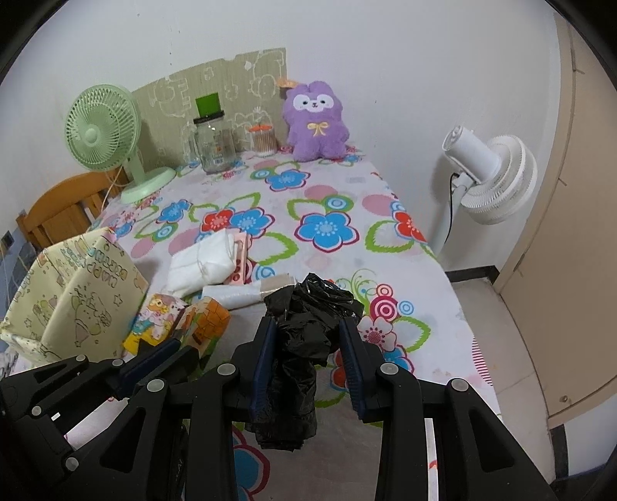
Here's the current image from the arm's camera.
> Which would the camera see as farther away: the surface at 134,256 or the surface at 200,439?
surface at 134,256
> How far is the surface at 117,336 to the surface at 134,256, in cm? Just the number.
16.5
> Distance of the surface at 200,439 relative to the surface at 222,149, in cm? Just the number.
52.8
